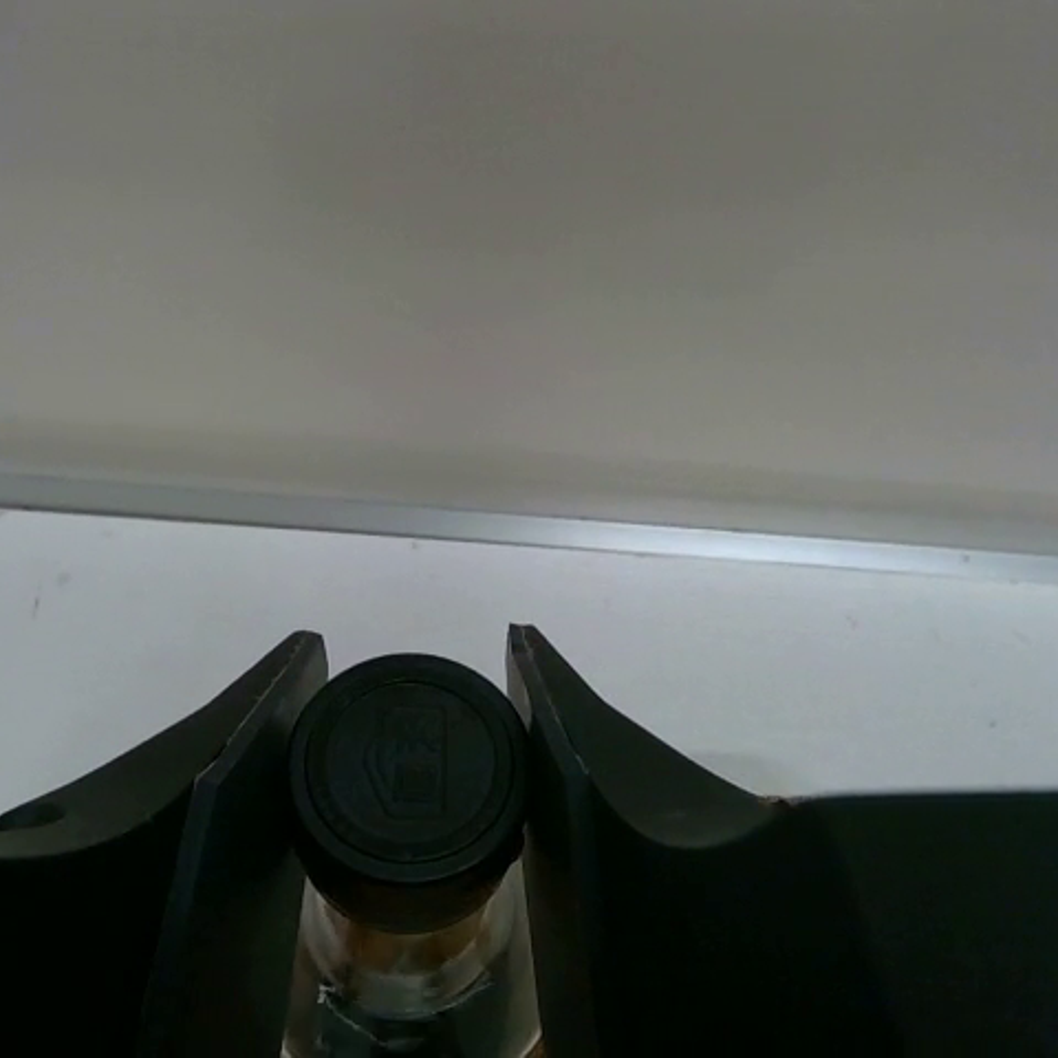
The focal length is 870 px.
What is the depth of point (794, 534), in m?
0.52
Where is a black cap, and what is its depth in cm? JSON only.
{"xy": [408, 743], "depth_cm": 11.3}
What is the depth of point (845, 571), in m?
0.50
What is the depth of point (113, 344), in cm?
46.0
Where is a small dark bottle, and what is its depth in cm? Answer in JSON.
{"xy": [413, 964], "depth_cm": 13.0}
